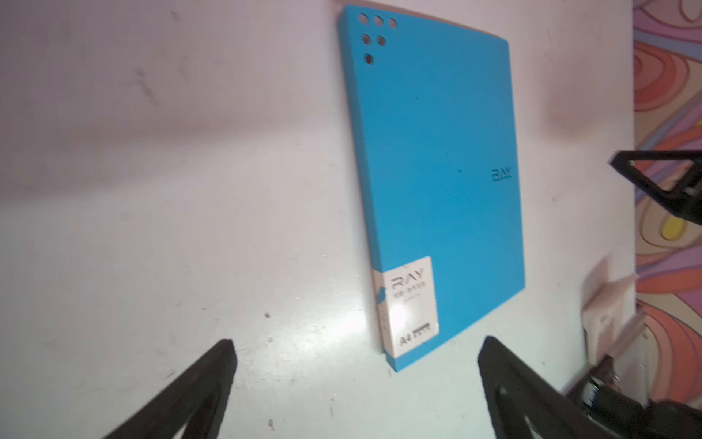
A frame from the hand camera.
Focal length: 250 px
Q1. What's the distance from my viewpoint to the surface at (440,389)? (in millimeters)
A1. ~301 mm

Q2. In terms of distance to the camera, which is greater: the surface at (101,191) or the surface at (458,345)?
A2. the surface at (458,345)

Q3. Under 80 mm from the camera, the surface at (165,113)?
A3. no

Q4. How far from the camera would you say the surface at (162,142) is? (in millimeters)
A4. ~166 mm

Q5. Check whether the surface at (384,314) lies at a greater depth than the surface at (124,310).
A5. yes

